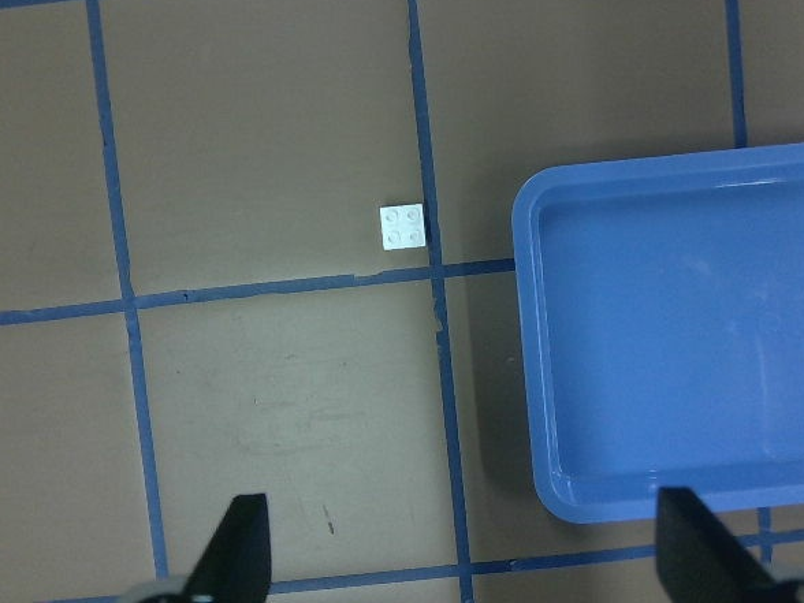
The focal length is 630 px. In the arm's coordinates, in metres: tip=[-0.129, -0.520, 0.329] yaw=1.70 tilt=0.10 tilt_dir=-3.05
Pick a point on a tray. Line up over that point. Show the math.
Tray: pixel (680, 278)
Spot straight below the gripper: (426, 346)
Offset right in the image ~ 0.197 m
Offset up in the image ~ 0.049 m
Image right, in the arm's axes = (cos(yaw), sin(yaw)) = (cos(1.70), sin(1.70)) = (-0.129, 0.992)
Image up, in the arm's axes = (-sin(yaw), cos(yaw)) = (-0.992, -0.129)
Move = offset right * image right + offset up * image up = 0.197 * (-0.129, 0.992) + 0.049 * (-0.992, -0.129) = (-0.074, 0.189) m
New position = tip + move = (-0.129, -0.520) + (-0.074, 0.189) = (-0.203, -0.331) m
Distance to move = sqrt((-0.074)**2 + 0.189**2) = 0.203 m
Lined up to begin with (within 0.02 m)? 0.203 >= 0.02, so no
